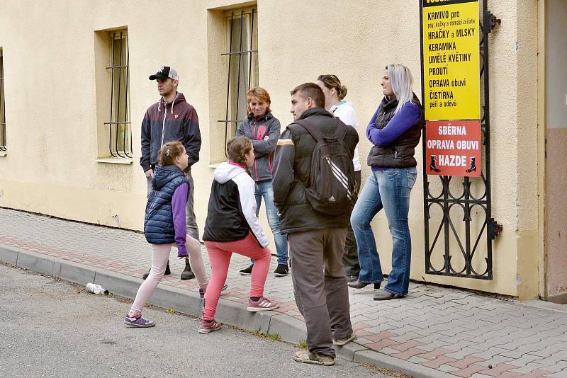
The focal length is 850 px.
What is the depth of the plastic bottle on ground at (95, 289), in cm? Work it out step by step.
Edges: (85, 286), (108, 292)
Physical size ≈ 24.4 cm
Size in pixels = √((108 − 85)² + (292 − 286)²) = 24 px
Distance from the camera = focal length × physical size ÷ size in pixels = 850 × 24.4 ÷ 24 = 864.2 cm
